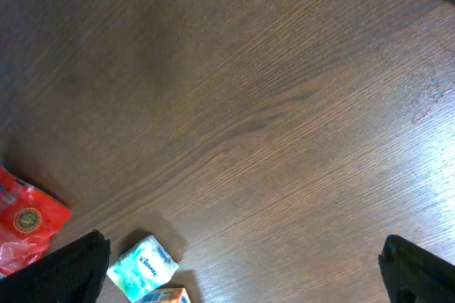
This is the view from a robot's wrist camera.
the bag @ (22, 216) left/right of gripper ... left
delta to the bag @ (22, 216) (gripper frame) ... left by 0.269 m, down by 0.150 m and forward by 0.200 m
